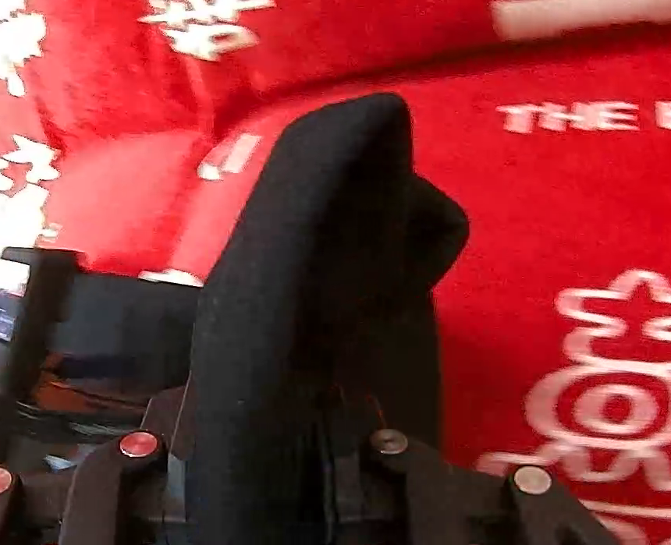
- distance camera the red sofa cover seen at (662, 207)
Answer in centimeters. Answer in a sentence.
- Along the camera's viewing axis, the red sofa cover seen at (662, 207) is 21.7 cm out.
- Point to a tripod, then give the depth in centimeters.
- The camera can't see the tripod from here.
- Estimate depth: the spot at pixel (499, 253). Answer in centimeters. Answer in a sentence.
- From where the picture was taken, the spot at pixel (499, 253) is about 25.6 cm away.
